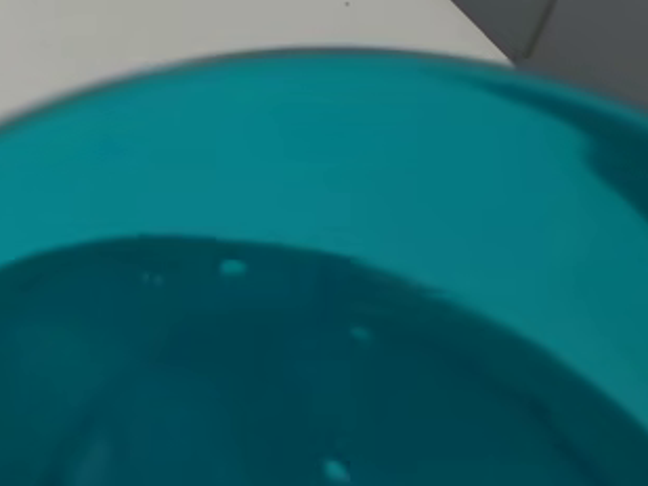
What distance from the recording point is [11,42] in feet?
1.162

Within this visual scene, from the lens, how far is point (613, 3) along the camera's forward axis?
1.773 ft

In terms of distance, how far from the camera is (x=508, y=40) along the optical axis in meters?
0.586

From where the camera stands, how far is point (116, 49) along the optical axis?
0.373 meters

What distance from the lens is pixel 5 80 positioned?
0.341 meters
